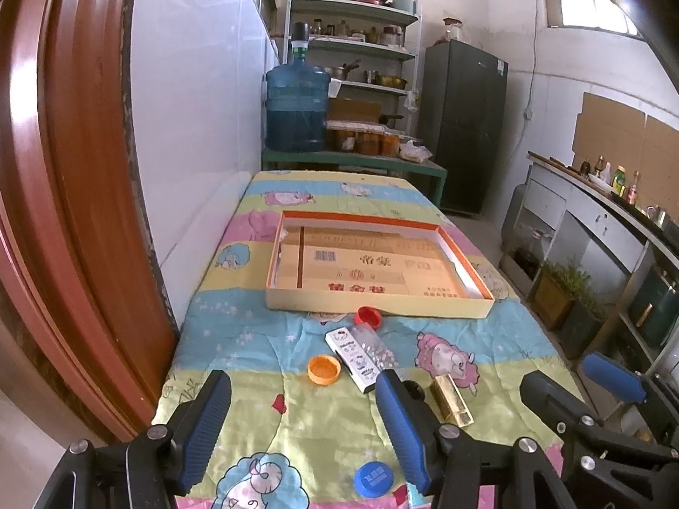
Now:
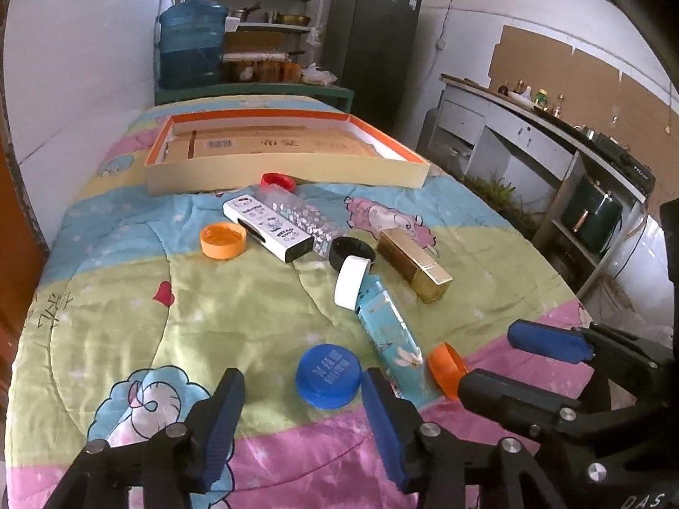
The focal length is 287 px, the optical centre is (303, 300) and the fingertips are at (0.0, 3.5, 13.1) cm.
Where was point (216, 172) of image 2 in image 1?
[322, 301]
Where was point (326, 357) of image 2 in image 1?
[374, 470]
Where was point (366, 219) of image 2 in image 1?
[430, 356]
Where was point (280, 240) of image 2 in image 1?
[363, 377]
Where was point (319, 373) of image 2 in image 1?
[368, 479]
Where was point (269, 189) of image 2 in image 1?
[362, 327]
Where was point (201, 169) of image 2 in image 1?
[310, 298]
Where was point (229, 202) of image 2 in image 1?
[330, 333]
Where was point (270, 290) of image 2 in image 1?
[349, 415]
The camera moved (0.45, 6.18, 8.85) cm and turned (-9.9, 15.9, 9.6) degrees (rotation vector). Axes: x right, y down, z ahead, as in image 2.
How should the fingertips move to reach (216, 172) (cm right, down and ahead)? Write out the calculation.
Same point in image 1: (322, 301)
Lens distortion: too large to triangulate
Depth ≈ 22.3 cm
Right of the camera ≈ -7.5 cm
Down from the camera ≈ -11.1 cm
Offset = (right, down, depth) - fingertips = (-7.5, -11.1, 22.3) - (0.0, 3.5, 13.1) = (-7.5, -14.6, 9.2) cm
Between the fingers? no
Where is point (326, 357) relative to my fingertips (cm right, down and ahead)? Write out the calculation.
Same point in image 1: (374, 470)
Lens distortion: too large to triangulate
Depth ≈ 12.4 cm
Right of the camera = (x - centre x) * depth / focal length = (326 - 303) * 12.4 / 287 = 1.0 cm
Down from the camera = (y - centre y) * depth / focal length = (357 - 300) * 12.4 / 287 = 2.5 cm
Offset = (right, down, depth) - fingertips = (1.0, 2.5, 12.4) - (0.0, 3.5, 13.1) = (1.0, -1.0, -0.7) cm
Between the fingers? maybe
